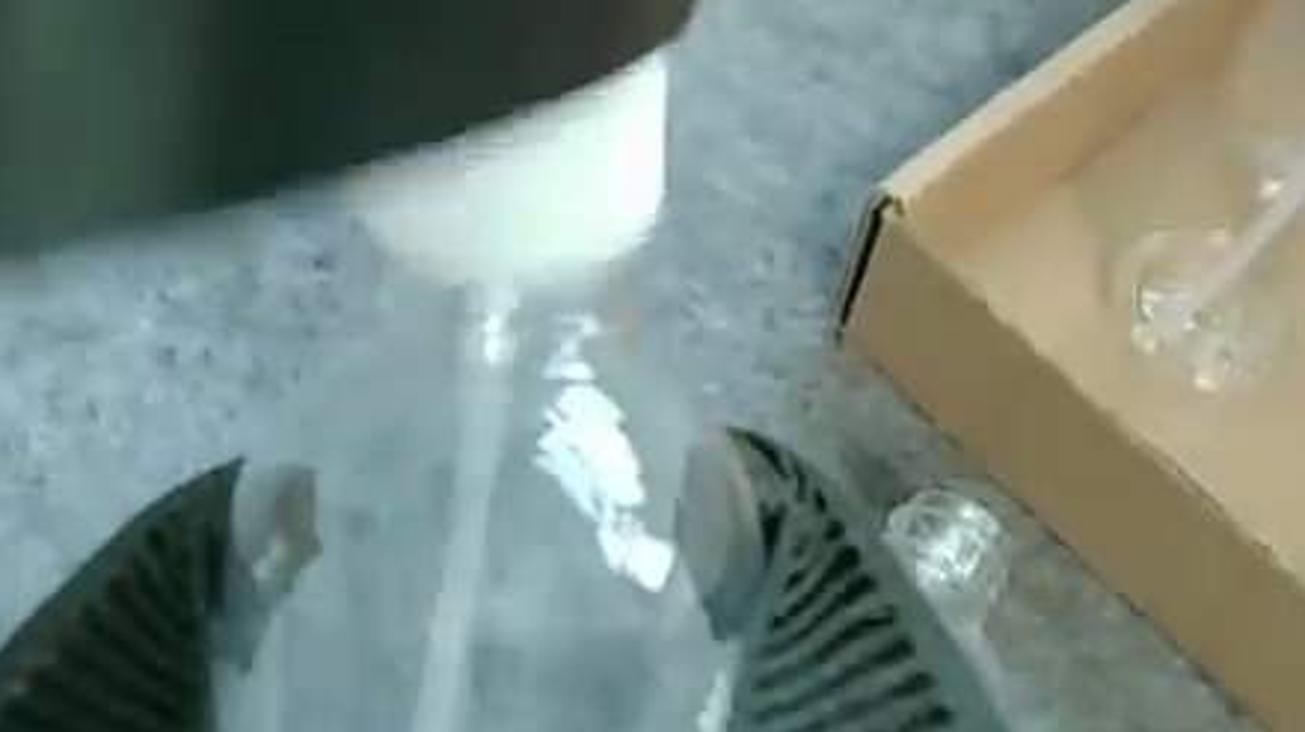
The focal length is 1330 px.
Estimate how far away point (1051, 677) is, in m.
0.22
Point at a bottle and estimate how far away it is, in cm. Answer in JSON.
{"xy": [496, 570], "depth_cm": 11.3}
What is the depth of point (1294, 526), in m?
0.23
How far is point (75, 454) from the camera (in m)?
0.24
